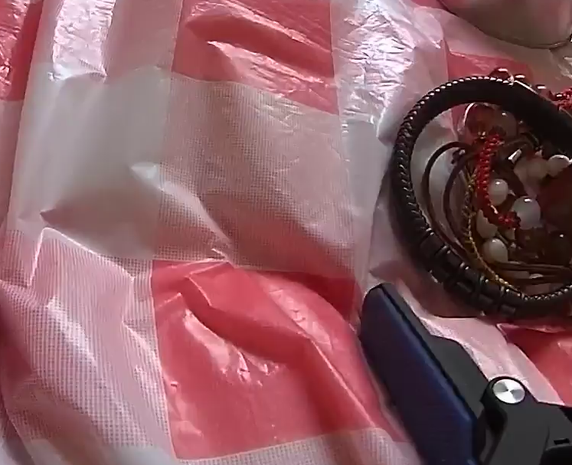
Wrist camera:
From this vantage point, how far off is the spot at (518, 408) (cm)? A rough figure will do. Just the number.
Answer:
7
the depth at the spot at (478, 281) (cm)? A rough figure will do. Just the number.
Answer:
13
what depth is the spot at (161, 94) at
(in cm) A rough figure will do. Just the number.
Answer:
13
How far away does the spot at (297, 119) sit from the point where this was shot (cm)? A rough figure will do. Just the number.
Answer:
14
How far does the spot at (455, 48) lie from the point of view of this shot (cm)? A rough figure will do. Just the number.
Answer:
20
i need the depth for the spot at (534, 290)
(in cm) A rough figure will do. Just the number.
Answer:
14
Depth to the spot at (2, 24), please. (in cm) A rough figure will do. Just the number.
Answer:
14
Estimate the distance that separates the spot at (161, 94) and the spot at (297, 119). (in cm) A rough figure will do. Just the number.
Answer:
4
